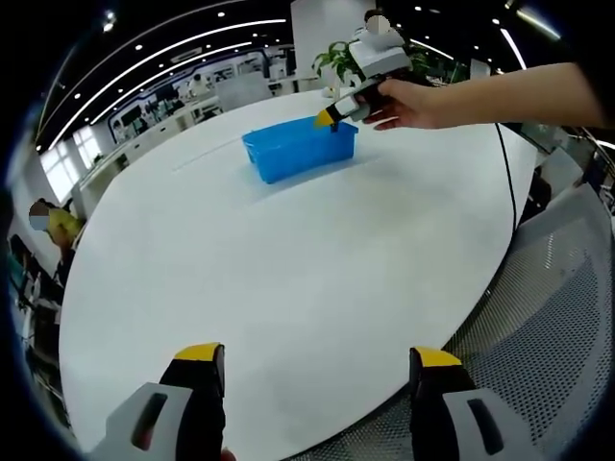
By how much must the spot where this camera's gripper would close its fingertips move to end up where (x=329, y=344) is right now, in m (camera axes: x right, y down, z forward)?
(0.004, 0.016, 0.027)

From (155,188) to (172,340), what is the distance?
0.385m

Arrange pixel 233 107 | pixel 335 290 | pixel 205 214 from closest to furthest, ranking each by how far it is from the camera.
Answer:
pixel 335 290, pixel 205 214, pixel 233 107

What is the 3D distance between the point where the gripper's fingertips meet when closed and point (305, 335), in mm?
37

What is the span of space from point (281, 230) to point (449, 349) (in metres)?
0.204

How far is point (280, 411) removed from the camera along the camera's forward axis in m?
0.110

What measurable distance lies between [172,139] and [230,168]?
680mm

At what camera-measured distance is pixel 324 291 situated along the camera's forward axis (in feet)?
0.563

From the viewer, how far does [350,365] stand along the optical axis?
13.1 cm

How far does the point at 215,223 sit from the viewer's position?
0.238m

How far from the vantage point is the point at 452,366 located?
0.070m

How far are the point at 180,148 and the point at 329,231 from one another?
2.112 ft

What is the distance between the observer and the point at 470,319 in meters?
0.138

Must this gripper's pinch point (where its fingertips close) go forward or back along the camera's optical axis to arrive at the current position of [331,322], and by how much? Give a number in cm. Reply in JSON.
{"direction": "forward", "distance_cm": 3.9}

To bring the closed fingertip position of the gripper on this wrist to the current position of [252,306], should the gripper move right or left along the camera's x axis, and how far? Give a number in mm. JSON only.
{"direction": "left", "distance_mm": 62}

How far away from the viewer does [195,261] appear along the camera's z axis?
0.202 meters

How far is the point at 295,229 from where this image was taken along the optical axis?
0.719 feet

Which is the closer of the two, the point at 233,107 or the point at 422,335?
the point at 422,335

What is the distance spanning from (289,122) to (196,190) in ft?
0.684

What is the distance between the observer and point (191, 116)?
2.754 meters

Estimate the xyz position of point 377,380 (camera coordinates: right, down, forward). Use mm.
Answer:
(43, 98, 121)

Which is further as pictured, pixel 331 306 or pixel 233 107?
pixel 233 107

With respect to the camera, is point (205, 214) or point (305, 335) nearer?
point (305, 335)

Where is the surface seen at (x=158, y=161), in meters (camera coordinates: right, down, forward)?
(-0.536, -0.287, 0.472)

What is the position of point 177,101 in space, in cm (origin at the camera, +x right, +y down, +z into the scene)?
(-304.6, -315.4, 267.7)

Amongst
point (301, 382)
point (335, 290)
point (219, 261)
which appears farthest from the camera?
point (219, 261)

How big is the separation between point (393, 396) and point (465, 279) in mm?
130
